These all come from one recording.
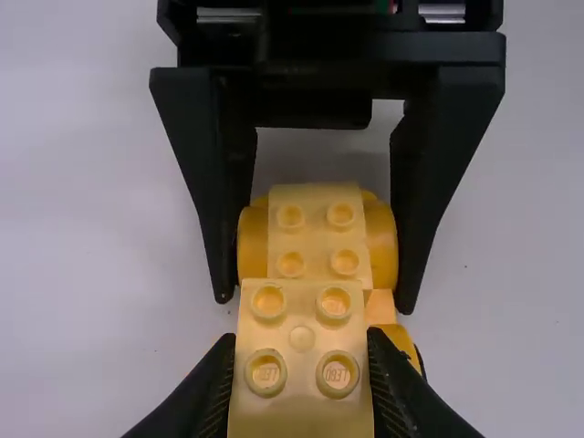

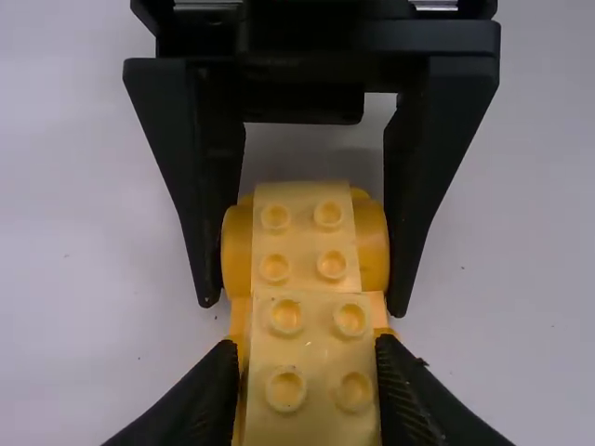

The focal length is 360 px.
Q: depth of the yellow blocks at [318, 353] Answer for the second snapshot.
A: It's about 9.3 centimetres away.
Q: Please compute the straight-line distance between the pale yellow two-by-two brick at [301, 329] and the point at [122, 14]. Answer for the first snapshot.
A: About 25.6 centimetres, straight-line.
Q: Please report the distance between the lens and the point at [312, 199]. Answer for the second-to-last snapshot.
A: 11.7 centimetres, roughly.
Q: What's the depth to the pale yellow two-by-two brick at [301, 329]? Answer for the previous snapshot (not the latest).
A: The depth is 8.9 centimetres.
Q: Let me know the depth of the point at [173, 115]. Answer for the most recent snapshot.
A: Roughly 9.7 centimetres from the viewpoint.
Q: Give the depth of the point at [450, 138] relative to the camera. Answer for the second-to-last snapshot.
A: Its depth is about 9.9 centimetres.
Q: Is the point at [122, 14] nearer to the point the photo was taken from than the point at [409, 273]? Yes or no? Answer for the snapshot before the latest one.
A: No.
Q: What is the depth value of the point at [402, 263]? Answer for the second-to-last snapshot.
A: The depth is 11.6 centimetres.
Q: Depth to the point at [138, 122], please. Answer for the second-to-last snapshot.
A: I'd estimate 19.1 centimetres.
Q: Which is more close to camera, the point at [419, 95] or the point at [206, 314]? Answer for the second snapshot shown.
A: It's the point at [419, 95].
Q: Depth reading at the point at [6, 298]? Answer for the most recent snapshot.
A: Its depth is about 14.3 centimetres.
